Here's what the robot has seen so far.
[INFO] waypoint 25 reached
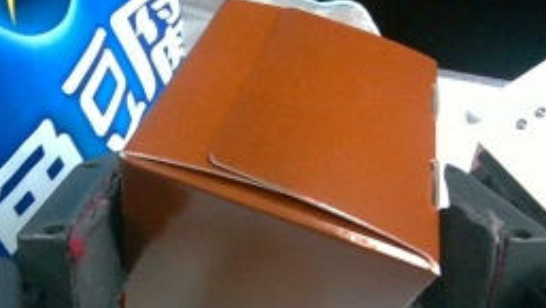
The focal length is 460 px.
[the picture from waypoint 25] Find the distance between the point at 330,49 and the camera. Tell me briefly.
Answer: The point at 330,49 lies at roughly 4.2in from the camera.
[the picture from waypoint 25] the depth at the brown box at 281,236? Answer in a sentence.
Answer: Measured from the camera, the brown box at 281,236 is 3.0in away.
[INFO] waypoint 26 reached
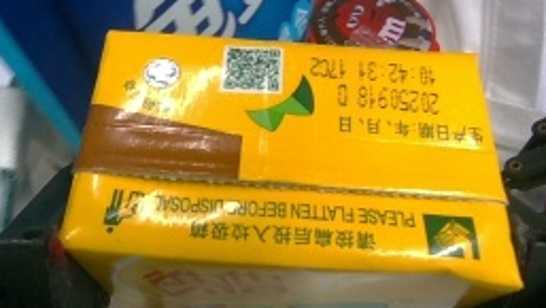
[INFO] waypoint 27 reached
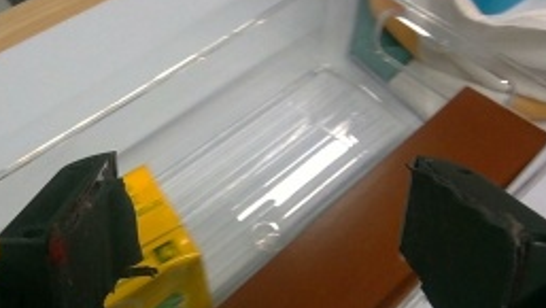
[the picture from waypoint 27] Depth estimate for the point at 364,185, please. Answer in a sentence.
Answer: The estimated depth of the point at 364,185 from the camera is 8.5in.
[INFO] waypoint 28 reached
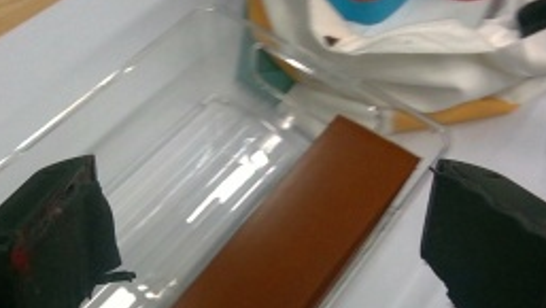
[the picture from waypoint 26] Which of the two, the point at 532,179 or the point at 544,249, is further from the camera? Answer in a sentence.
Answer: Between the point at 532,179 and the point at 544,249, the more distant from the lens is the point at 532,179.
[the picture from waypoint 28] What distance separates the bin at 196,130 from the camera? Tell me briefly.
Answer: The depth of the bin at 196,130 is 12.4in.
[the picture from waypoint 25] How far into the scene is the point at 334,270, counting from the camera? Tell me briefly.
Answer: The point at 334,270 sits 3.1in from the camera.
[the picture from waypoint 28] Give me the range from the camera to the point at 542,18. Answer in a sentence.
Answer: The point at 542,18 has a depth from the camera of 13.5in.
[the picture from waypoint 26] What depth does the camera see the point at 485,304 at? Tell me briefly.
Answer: The point at 485,304 appears at a camera distance of 3.1in.
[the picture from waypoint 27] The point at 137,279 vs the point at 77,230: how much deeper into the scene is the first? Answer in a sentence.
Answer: The offset in depth of the point at 137,279 relative to the point at 77,230 is 2.4in.
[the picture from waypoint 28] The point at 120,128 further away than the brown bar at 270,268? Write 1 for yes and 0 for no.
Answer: 1
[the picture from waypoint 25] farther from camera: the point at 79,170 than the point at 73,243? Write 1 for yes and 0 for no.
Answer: 1
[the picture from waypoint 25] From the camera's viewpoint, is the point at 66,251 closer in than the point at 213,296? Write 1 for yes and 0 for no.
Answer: 1
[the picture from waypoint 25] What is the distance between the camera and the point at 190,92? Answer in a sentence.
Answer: The distance between the lens and the point at 190,92 is 3.4in.
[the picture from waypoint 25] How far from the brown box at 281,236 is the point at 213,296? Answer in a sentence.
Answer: Measured in 3D, the distance from the point at 213,296 to the brown box at 281,236 is 0.9in.
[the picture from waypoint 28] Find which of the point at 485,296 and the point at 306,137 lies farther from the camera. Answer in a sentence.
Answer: Of the point at 485,296 and the point at 306,137, the more distant from the viewpoint is the point at 306,137.
